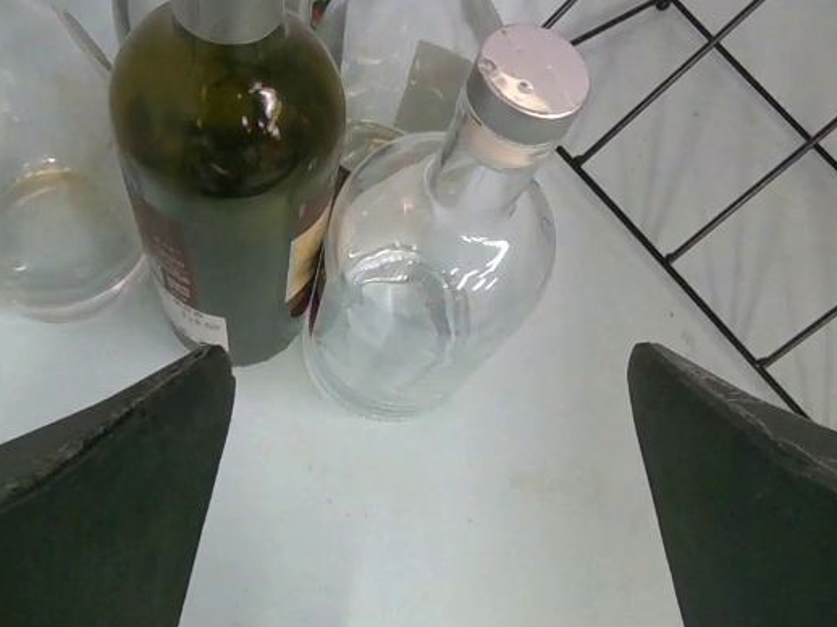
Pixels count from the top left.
distance gripper fingertips→the silver screw cap near <529, 81> in mm?
82 millimeters.
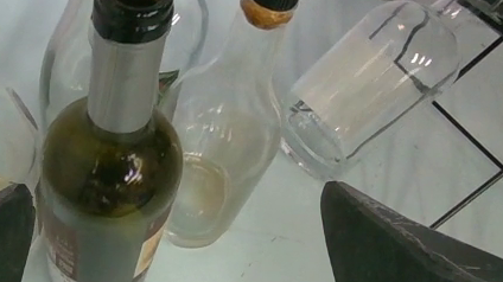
distance gripper fingertips→the green bottle near <109, 188> in mm?
96 millimeters.
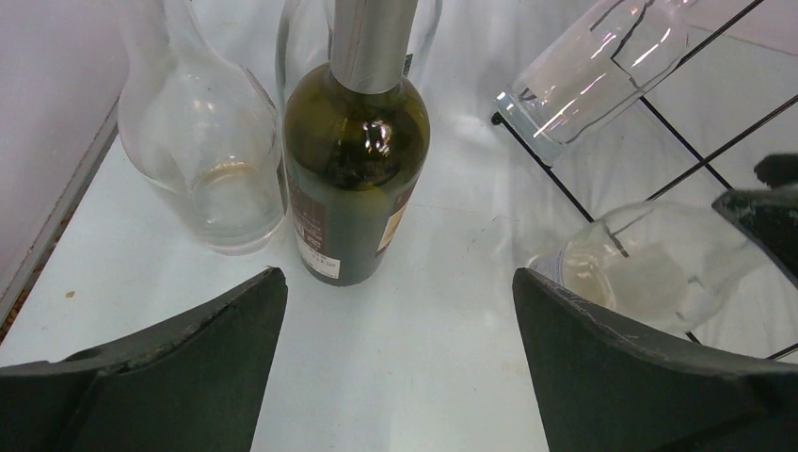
distance gripper fingertips→the standing dark green wine bottle near <353, 160> in mm?
58 millimeters.
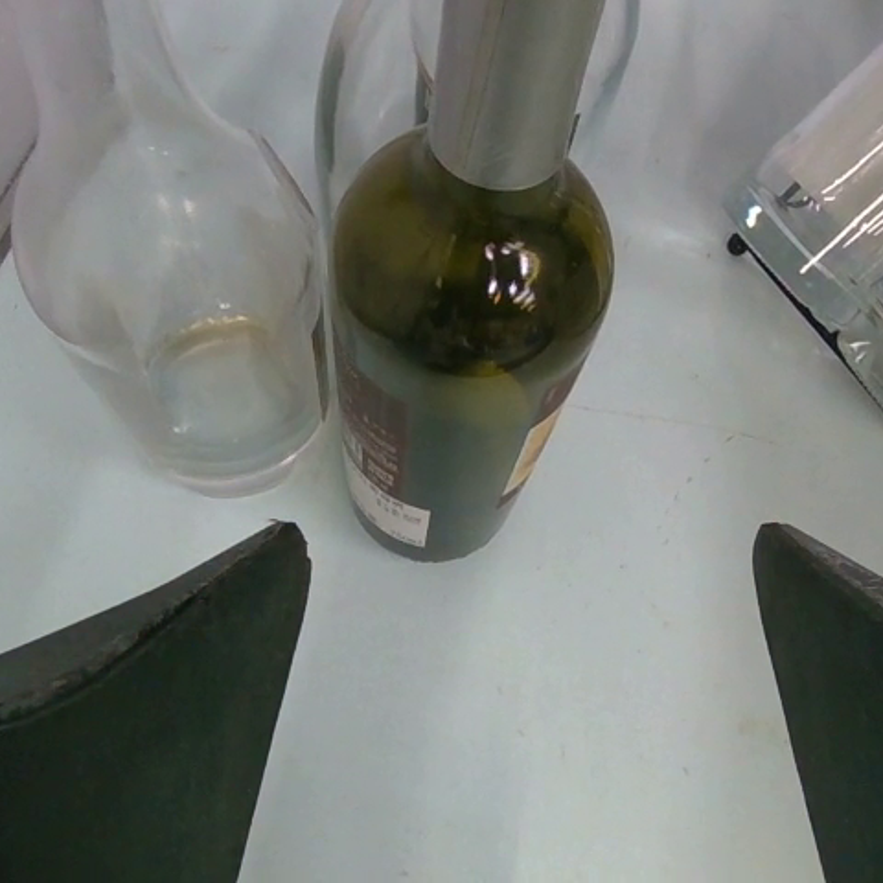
distance gripper fingertips→the green bottle near <468, 313> in mm?
58 millimeters.
